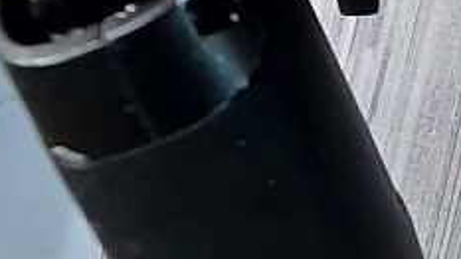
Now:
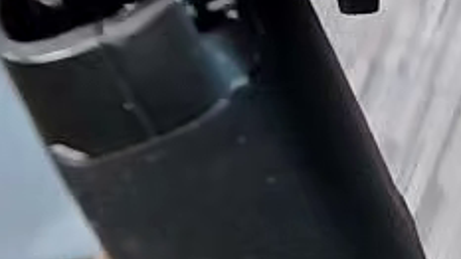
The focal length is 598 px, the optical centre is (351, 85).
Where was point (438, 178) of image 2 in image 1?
hidden
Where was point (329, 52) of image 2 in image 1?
on the gripper
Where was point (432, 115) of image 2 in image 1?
hidden
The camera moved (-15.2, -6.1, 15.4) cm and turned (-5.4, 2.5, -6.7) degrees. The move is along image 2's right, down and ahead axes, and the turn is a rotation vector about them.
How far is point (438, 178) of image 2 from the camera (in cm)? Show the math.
Match in image 1: hidden, so can't triangulate
Depth by eye ≈ 78.1 cm
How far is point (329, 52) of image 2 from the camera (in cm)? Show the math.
Match in image 1: it moves with the camera, so can't triangulate
Depth by eye ≈ 8.8 cm
